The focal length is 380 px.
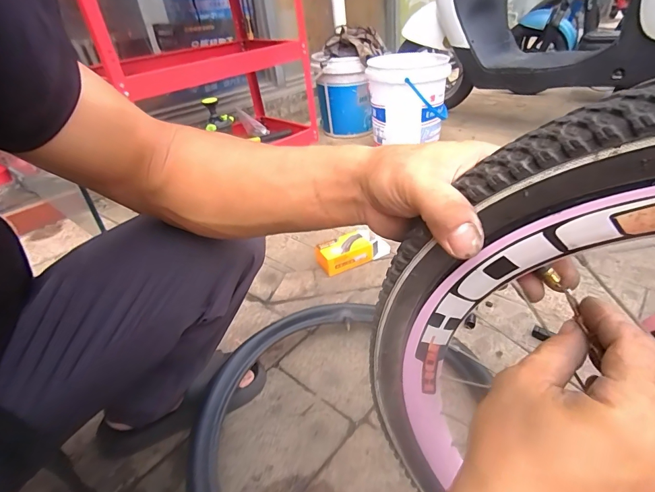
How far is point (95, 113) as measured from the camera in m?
0.271

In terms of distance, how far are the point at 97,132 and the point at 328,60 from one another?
136.8cm

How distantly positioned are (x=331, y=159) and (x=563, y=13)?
2.039 metres

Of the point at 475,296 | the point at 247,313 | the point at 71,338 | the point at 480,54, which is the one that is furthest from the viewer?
the point at 480,54

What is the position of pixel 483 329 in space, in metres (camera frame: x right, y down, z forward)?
(0.300, 0.162, 0.715)

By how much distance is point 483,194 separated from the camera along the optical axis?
19.5 cm

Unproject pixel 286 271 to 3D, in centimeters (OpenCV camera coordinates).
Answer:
(-9.8, 6.4, 93.3)

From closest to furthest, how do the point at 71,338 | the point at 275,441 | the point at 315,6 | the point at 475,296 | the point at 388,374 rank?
1. the point at 475,296
2. the point at 388,374
3. the point at 71,338
4. the point at 275,441
5. the point at 315,6

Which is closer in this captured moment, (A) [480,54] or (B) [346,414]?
(B) [346,414]

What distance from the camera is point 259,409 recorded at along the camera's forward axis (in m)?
0.639

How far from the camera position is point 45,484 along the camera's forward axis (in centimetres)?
57.7

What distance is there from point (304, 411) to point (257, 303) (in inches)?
11.50

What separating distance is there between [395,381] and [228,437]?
0.407 metres

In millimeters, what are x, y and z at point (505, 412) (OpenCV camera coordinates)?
(84, 79, 175)

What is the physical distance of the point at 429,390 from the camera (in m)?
0.311

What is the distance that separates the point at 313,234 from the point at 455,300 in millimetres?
798

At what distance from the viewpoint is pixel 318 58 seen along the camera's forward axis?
1.505 metres

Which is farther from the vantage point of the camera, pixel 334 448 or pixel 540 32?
pixel 540 32

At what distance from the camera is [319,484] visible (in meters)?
0.530

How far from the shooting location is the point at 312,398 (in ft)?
2.114

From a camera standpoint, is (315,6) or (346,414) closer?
(346,414)

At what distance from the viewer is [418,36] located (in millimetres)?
1582

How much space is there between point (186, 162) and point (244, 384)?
1.499 feet
